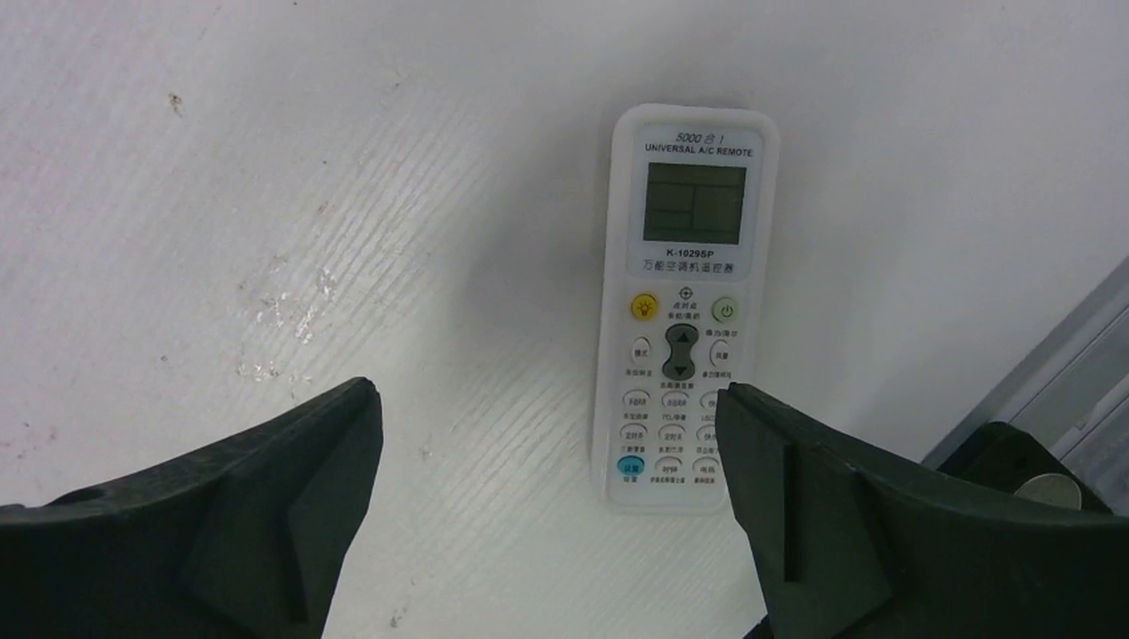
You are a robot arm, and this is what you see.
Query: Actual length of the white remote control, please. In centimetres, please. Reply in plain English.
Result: Roughly 12.9 cm.
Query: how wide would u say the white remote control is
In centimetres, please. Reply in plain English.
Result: I'd put it at 4.8 cm.
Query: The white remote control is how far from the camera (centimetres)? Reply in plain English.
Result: 16.7 cm.
